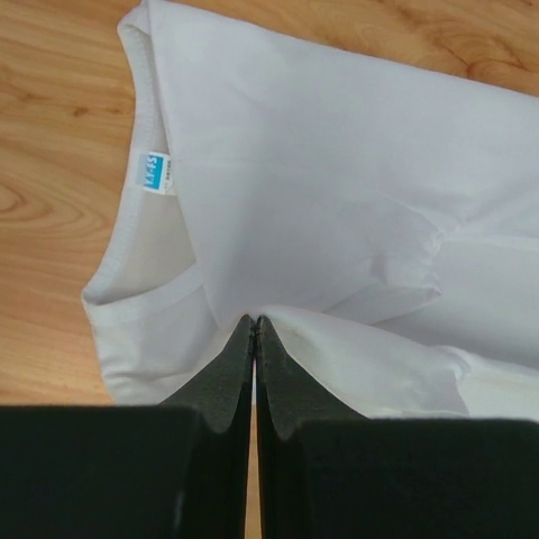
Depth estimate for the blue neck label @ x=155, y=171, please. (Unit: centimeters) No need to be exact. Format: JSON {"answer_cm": 28}
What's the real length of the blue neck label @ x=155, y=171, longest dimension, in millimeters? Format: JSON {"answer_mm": 25}
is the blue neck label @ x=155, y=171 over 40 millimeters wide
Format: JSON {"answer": false}
